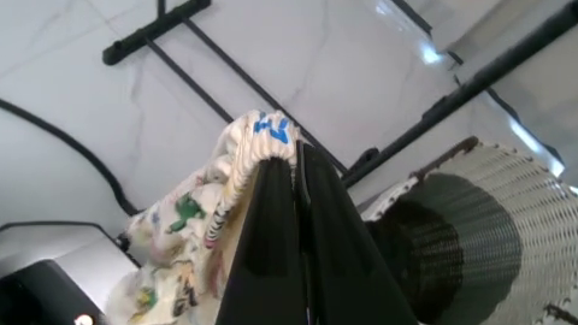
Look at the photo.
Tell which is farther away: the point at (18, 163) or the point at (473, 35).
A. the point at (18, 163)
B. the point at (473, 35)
B
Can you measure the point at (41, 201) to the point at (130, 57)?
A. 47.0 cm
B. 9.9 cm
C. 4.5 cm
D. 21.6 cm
A
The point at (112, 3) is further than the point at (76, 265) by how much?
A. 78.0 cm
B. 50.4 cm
B
